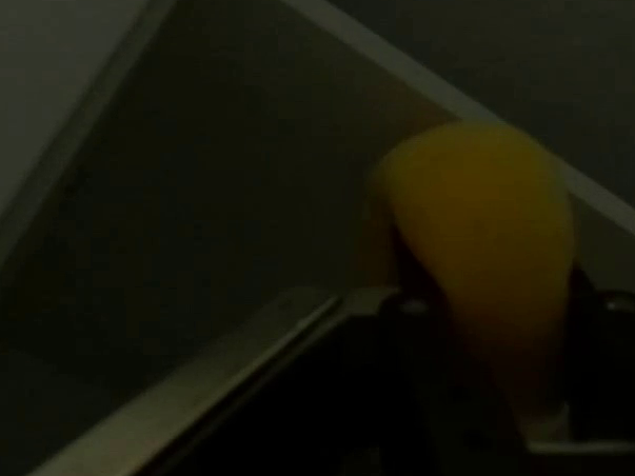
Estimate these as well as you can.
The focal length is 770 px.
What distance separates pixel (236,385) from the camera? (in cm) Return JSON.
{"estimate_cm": 11.0}
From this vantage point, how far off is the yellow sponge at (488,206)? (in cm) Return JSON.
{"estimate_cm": 13.8}
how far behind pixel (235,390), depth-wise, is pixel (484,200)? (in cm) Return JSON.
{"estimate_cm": 3.0}
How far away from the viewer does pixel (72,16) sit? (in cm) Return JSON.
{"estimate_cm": 13.9}
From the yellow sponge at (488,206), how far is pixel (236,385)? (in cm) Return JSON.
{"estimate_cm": 5.7}
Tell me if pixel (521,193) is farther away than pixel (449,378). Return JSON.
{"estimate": true}
